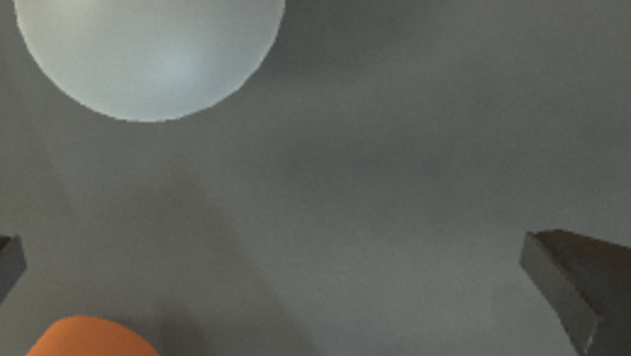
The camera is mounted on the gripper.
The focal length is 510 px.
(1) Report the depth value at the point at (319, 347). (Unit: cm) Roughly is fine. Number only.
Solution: 17
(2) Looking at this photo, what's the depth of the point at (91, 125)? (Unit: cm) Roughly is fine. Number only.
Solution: 14
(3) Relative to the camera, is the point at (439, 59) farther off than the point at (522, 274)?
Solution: no
